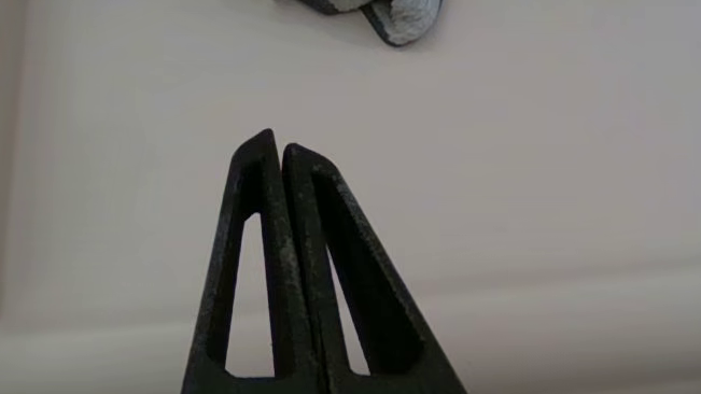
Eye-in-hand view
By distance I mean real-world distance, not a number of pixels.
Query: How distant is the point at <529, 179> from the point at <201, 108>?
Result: 13.6 cm
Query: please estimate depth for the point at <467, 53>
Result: 32.5 cm
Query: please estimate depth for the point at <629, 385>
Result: 28.2 cm
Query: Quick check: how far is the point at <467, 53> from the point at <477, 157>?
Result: 5.9 cm
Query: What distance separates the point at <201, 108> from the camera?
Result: 28.4 cm
